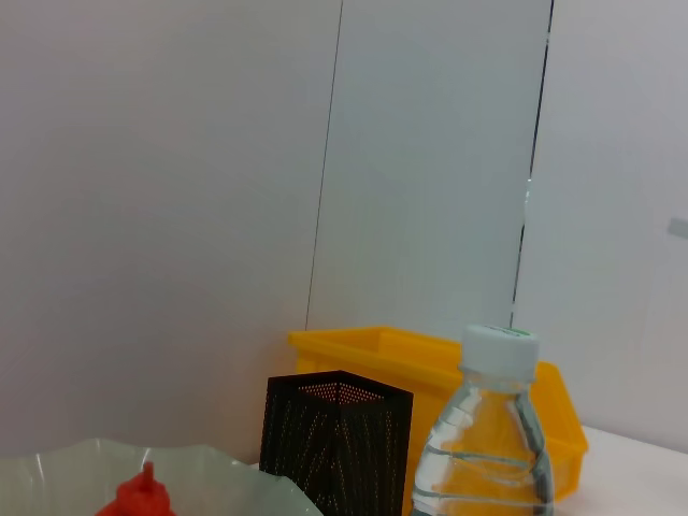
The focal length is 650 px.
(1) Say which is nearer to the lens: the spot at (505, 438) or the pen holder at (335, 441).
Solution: the spot at (505, 438)
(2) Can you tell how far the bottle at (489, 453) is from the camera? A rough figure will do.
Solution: around 27 centimeters
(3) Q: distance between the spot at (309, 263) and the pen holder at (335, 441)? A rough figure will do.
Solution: around 24 centimeters
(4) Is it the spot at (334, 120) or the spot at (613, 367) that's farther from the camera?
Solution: the spot at (613, 367)
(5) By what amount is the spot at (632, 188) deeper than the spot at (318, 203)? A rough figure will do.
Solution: around 23 centimeters
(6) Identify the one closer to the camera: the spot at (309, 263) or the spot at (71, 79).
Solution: the spot at (71, 79)
